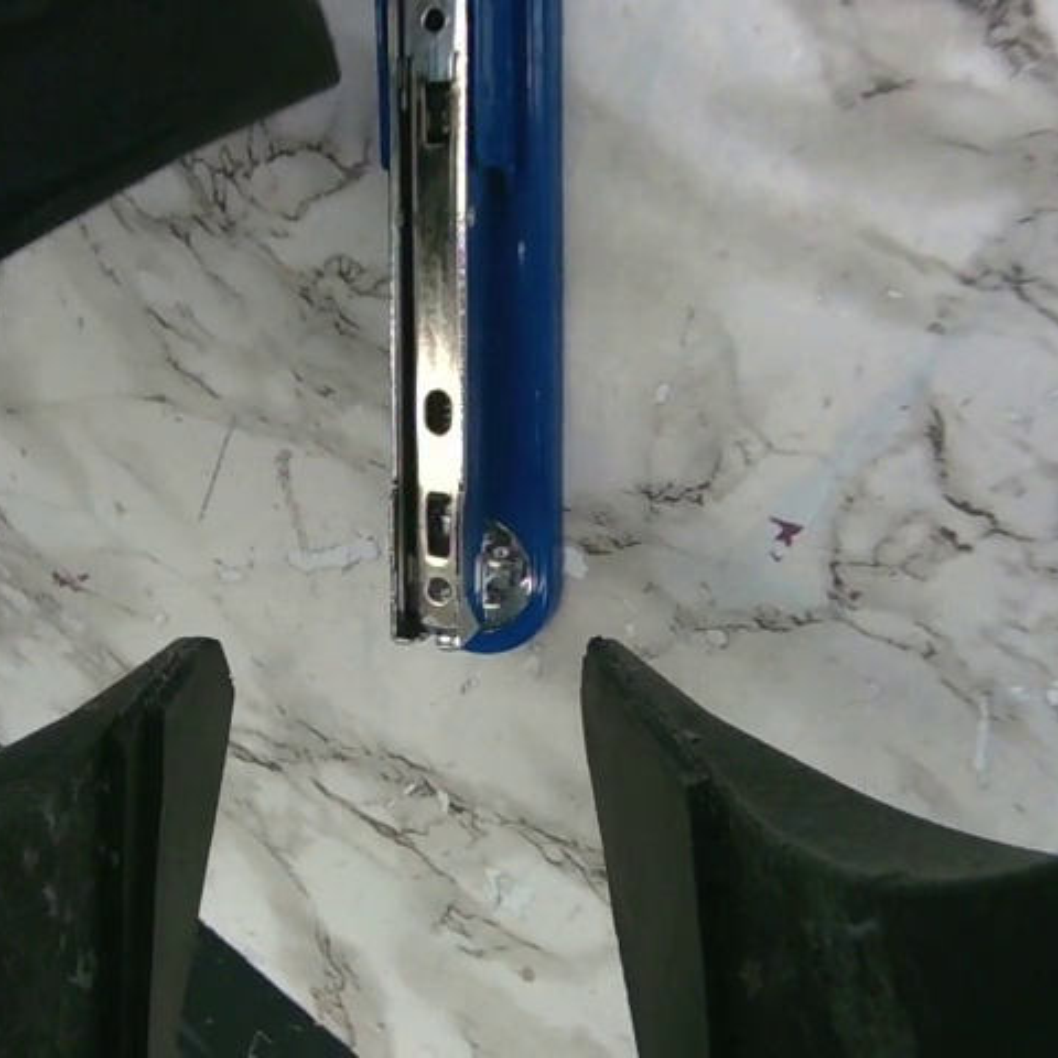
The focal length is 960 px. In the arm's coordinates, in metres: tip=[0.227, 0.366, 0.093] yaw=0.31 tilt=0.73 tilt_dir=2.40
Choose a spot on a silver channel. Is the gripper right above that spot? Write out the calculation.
Silver channel: at (433, 611)
Where the gripper would land: (537, 548)
Error right in the picture: about -0.016 m
Error up in the picture: about -0.010 m
Picture right, in the arm's axes = (cos(yaw), sin(yaw)) = (cos(0.31), sin(0.31)) = (0.952, 0.305)
Picture up, in the arm's axes = (-sin(yaw), cos(yaw)) = (-0.305, 0.952)
Move = error right * picture right + error up * picture up = -0.016 * (0.952, 0.305) + (-0.010) * (-0.305, 0.952) = (-0.012, -0.014) m
Target = tip + move = (0.227, 0.366) + (-0.012, -0.014) = (0.215, 0.352) m
Distance to move = sqrt((-0.012)^2 + (-0.014)^2) = 0.018 m
Lined up (within 0.02 m)? 0.018 < 0.02, so yes
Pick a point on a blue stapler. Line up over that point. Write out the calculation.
Blue stapler: at (466, 49)
Where the gripper would land: (537, 548)
Error right in the picture: about -0.008 m
Error up in the picture: about 0.096 m
Picture right, in the arm's axes = (cos(yaw), sin(yaw)) = (cos(0.31), sin(0.31)) = (0.952, 0.305)
Picture up, in the arm's axes = (-sin(yaw), cos(yaw)) = (-0.305, 0.952)
Move = error right * picture right + error up * picture up = -0.008 * (0.952, 0.305) + 0.096 * (-0.305, 0.952) = (-0.037, 0.089) m
Target = tip + move = (0.227, 0.366) + (-0.037, 0.089) = (0.190, 0.455) m
Distance to move = sqrt((-0.037)^2 + 0.089^2) = 0.096 m
Already lined up (within 0.02 m)? 0.096 >= 0.02, so no
